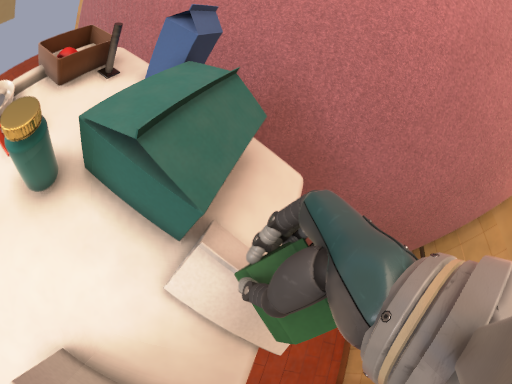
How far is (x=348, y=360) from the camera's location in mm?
1214

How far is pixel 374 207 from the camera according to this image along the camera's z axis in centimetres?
101.4

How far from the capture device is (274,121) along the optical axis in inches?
34.51

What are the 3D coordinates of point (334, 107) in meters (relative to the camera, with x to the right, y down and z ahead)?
(0.312, -0.336, 0.746)

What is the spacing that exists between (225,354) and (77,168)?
1.190 feet

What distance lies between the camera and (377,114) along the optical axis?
2.289 feet

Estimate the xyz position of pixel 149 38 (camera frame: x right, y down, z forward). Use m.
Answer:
(-0.507, -0.731, 0.719)

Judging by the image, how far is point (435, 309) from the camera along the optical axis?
0.036 metres

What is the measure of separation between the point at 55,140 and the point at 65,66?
0.172 m

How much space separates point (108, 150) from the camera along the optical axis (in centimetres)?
19.9

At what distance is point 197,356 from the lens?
22.0 centimetres

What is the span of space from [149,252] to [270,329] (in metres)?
0.192

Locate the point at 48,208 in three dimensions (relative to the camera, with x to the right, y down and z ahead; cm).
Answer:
(-29.5, 2.3, 19.3)

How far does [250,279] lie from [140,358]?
0.659 feet

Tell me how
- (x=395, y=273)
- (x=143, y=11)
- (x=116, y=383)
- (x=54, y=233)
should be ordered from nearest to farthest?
(x=395, y=273) → (x=116, y=383) → (x=54, y=233) → (x=143, y=11)

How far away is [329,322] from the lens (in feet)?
0.485

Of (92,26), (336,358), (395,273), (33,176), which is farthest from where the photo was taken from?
(336,358)

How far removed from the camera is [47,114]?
0.232m

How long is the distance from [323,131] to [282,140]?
0.634ft

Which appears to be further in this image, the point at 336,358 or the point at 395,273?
the point at 336,358

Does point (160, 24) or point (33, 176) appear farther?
point (160, 24)

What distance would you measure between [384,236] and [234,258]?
0.247 meters
